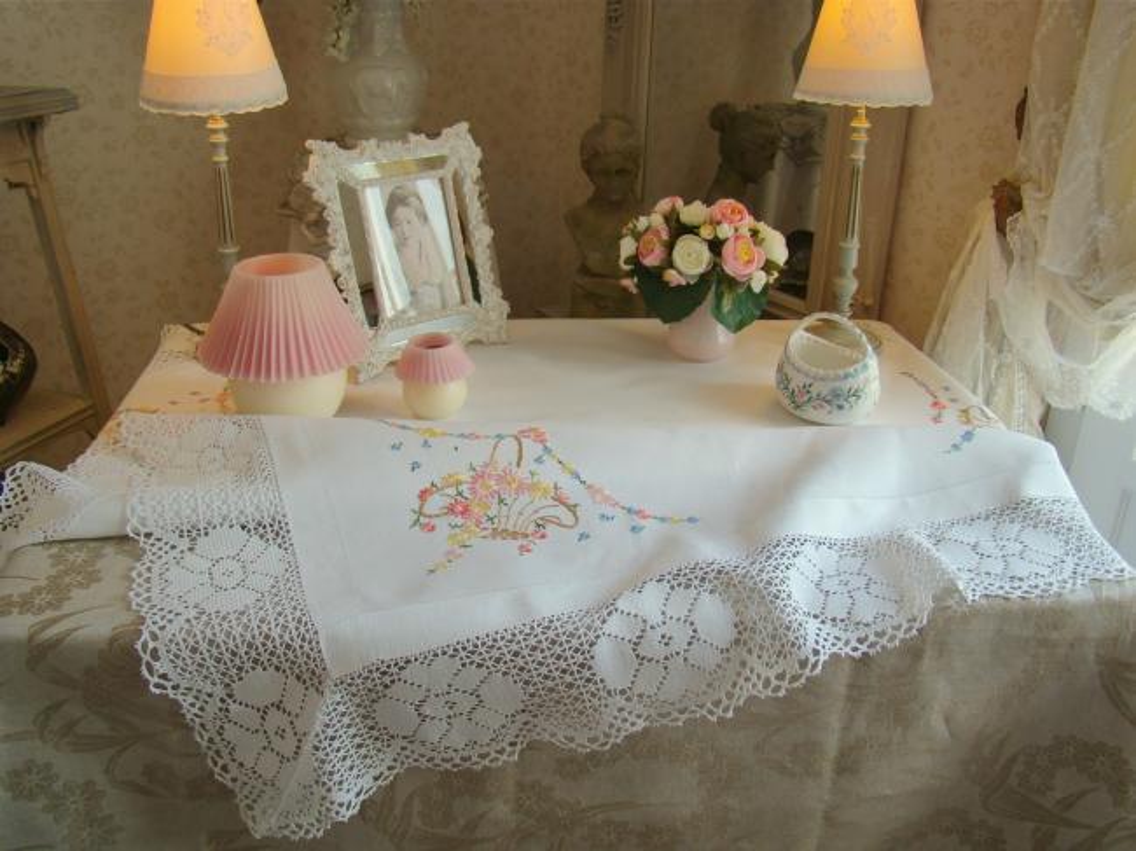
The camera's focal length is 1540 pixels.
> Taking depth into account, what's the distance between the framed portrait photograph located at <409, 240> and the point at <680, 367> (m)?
Around 0.3 metres, point to point.
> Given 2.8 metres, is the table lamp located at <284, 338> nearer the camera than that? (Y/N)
Y
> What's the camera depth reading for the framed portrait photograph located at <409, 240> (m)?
That's 1.6 metres.
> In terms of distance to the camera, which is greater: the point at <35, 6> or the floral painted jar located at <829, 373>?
the point at <35, 6>
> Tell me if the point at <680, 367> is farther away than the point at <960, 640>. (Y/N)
Y
